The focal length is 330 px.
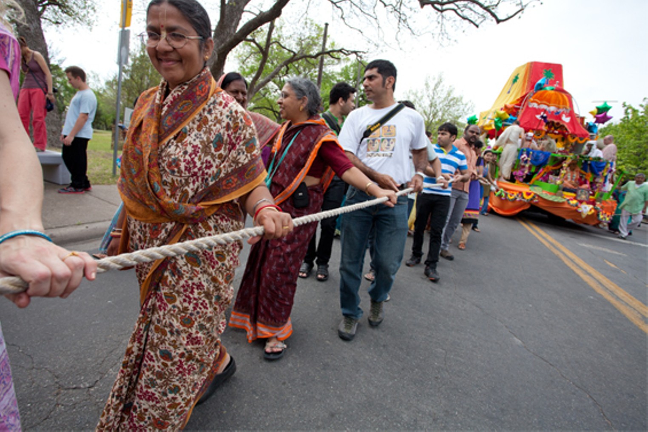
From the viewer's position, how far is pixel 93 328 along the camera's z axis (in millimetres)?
2262

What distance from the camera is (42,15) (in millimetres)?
15797

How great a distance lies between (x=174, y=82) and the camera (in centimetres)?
132

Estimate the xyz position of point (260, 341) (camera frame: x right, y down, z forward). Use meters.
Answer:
(-0.47, 0.93, 2.44)

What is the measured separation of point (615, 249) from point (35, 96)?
38.4 feet

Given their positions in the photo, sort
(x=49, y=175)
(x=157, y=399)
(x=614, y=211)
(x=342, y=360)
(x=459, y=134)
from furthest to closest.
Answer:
(x=459, y=134) → (x=614, y=211) → (x=49, y=175) → (x=342, y=360) → (x=157, y=399)

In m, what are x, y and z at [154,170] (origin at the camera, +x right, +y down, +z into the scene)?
(-0.64, -0.17, 1.25)

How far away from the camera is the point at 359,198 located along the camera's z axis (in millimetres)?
2596

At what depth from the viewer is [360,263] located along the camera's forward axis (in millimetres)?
2639

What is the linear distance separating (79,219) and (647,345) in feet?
20.6

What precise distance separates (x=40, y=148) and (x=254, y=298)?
574 centimetres

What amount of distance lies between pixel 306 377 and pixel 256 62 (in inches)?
1031

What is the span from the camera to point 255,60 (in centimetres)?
2417

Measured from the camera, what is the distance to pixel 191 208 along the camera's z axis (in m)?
1.29

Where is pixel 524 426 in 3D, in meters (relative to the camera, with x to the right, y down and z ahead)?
(1.17, 1.22, 1.91)

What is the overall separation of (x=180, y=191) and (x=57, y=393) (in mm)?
1376

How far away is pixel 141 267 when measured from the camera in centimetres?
145

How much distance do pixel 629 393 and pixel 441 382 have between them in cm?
143

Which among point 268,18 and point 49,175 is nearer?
point 49,175

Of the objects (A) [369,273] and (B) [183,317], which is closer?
(B) [183,317]

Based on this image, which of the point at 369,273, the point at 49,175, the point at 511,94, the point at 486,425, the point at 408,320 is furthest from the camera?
the point at 511,94

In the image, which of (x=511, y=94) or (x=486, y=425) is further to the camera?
(x=511, y=94)

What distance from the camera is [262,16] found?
10.6m
